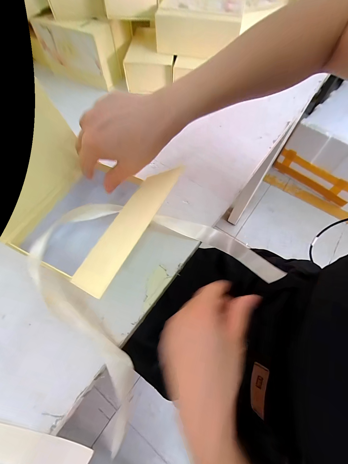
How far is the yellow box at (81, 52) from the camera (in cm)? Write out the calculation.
Opposite edges: (31, 20), (120, 80)
Actual size ~ 23.7 cm
Size in pixels = sqrt((120 - 31)**2 + (80 - 20)**2) = 107 px
Focal length ~ 200 px
Depth = focal length * actual size / size in pixels = 200 * 23.7 / 107 = 44.3 cm
